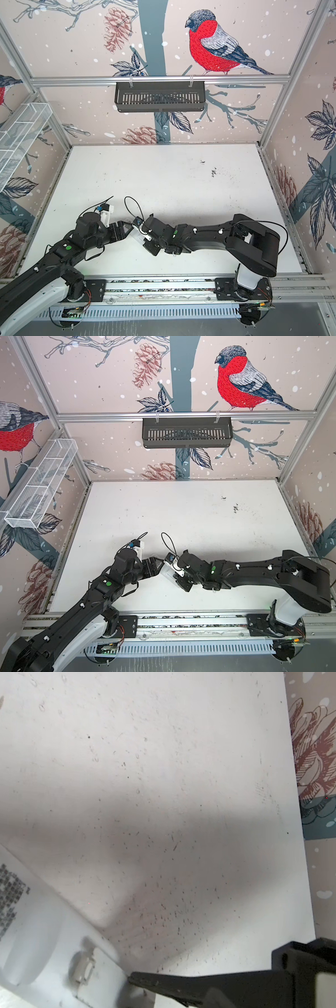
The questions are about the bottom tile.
- Identify the one closer to the camera: the spot at pixel (x=147, y=746) or the spot at pixel (x=50, y=988).
- the spot at pixel (x=50, y=988)
- Estimate the true distance between the spot at pixel (x=147, y=746) and the spot at pixel (x=299, y=806). Answer in cm.
- around 59.4cm
- What depth would a depth sensor at the camera report for the spot at pixel (x=147, y=827)? Answer in cm.
- around 25.5cm
- What's farther from the viewpoint: the spot at pixel (x=327, y=968) or the spot at pixel (x=329, y=737)?
- the spot at pixel (x=329, y=737)
- need distance the spot at pixel (x=72, y=704) to the spot at pixel (x=327, y=968)
Answer in cm.
- around 20.2cm
